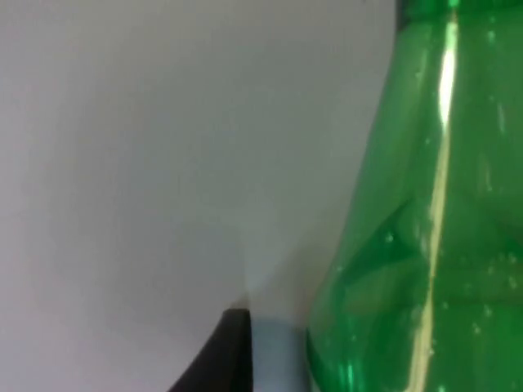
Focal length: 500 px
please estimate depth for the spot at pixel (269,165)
about 0.107 metres
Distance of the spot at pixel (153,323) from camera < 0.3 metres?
yes
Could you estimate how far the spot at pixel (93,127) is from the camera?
about 0.104 metres
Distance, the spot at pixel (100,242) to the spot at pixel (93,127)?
about 0.025 metres
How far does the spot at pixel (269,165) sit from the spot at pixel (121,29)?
about 0.040 metres
